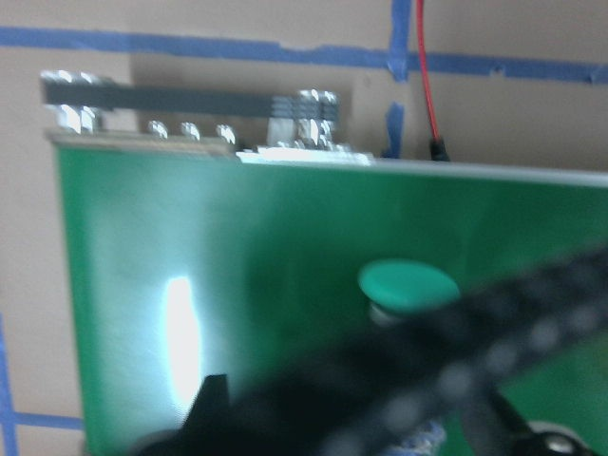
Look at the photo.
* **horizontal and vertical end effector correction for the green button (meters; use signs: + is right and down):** 0.03, -0.03
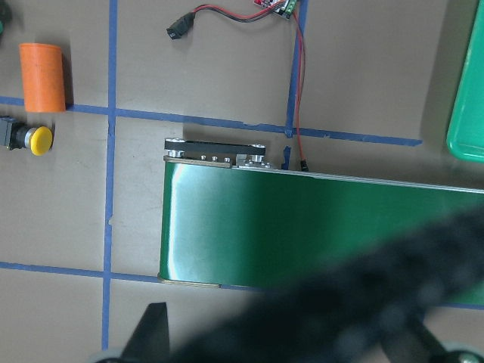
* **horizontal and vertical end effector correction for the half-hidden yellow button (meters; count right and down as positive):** -0.28, -0.08
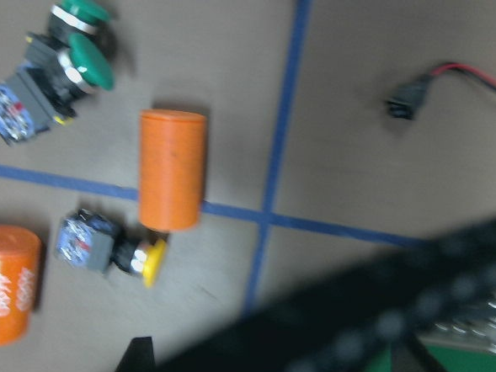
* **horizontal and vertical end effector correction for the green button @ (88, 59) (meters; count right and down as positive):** -0.11, -0.14
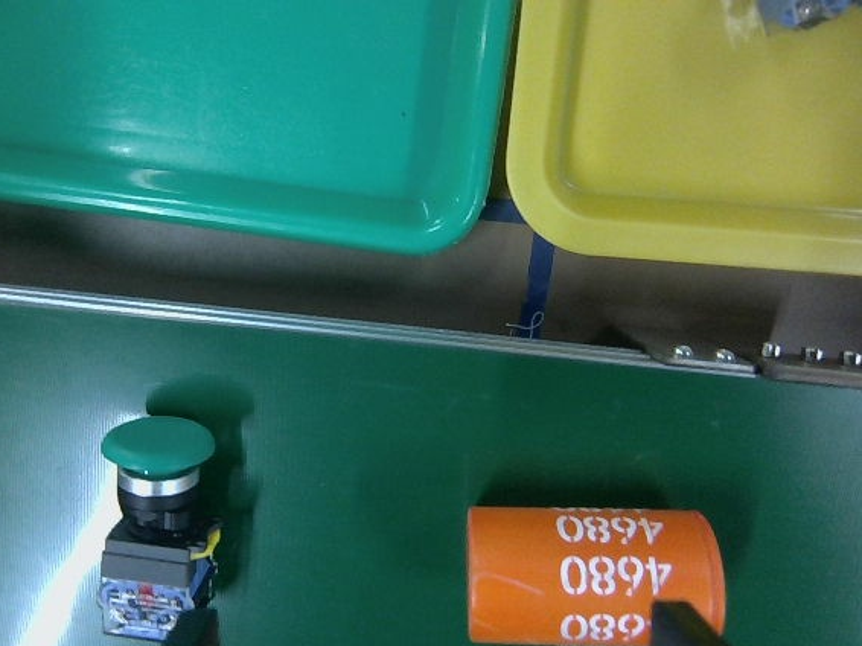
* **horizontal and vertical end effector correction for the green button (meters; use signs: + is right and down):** -0.09, -0.02
